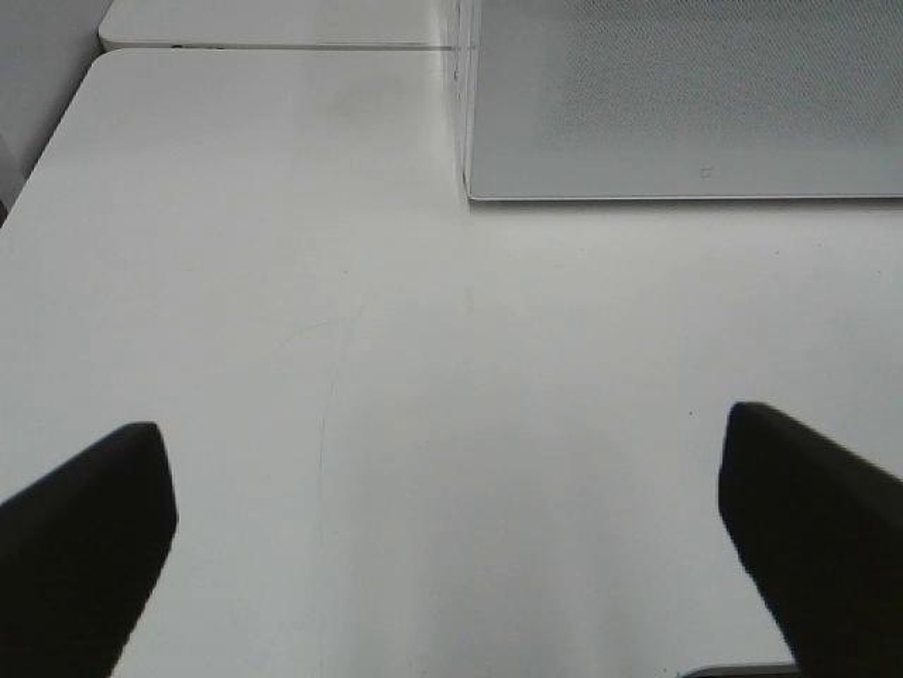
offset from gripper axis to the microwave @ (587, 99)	Right: 10.0cm, up: 3.6cm
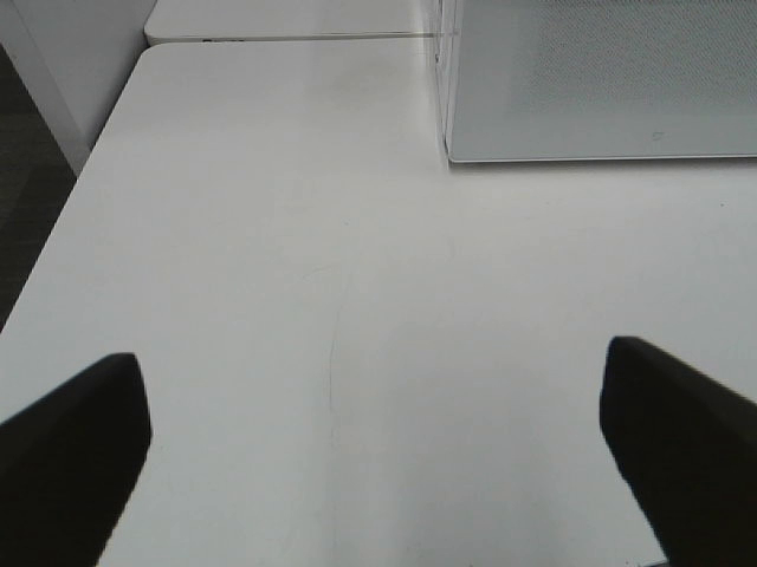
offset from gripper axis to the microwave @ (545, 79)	Right: 14.0cm, up: 3.9cm
